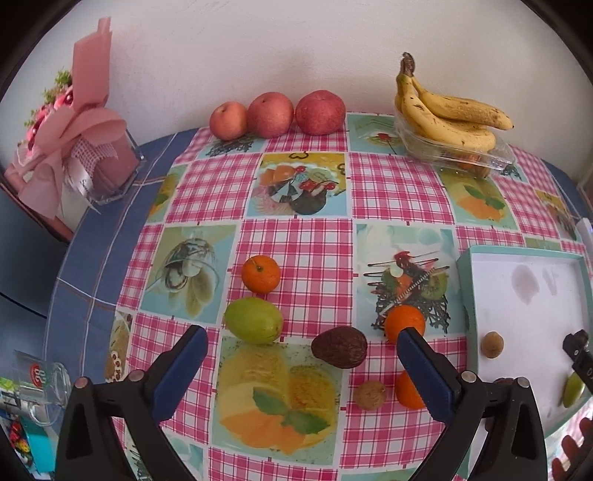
the depth at the surface at (221,209)? Use a full sentence.
Answer:
From where the picture was taken, the surface at (221,209) is about 26.4 cm away.
what's the real distance the surface at (403,396) to the surface at (456,230)
Use a full sentence.
Answer:
The vector from the surface at (403,396) to the surface at (456,230) has a length of 18.5 cm.
What's the distance between the surface at (144,342) and the surface at (118,350)? Use a full sentence.
Answer:
Measured in 3D, the distance from the surface at (144,342) to the surface at (118,350) is 5.3 cm.
